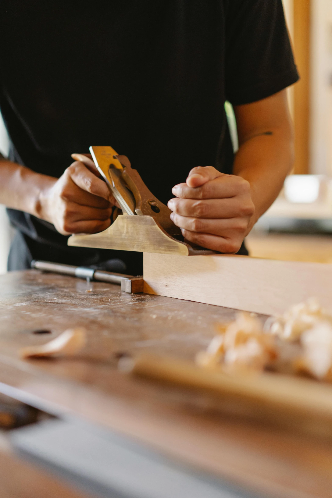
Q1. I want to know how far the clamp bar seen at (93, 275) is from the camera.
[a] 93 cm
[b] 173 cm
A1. a

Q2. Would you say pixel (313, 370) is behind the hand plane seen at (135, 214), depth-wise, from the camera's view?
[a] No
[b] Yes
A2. a

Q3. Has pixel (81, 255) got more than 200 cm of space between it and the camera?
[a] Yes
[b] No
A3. b

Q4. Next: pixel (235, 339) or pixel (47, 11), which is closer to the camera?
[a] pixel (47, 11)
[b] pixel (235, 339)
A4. b

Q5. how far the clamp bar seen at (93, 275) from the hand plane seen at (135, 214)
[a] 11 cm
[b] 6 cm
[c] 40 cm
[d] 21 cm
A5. a

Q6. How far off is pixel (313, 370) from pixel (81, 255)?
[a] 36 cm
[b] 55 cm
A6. b

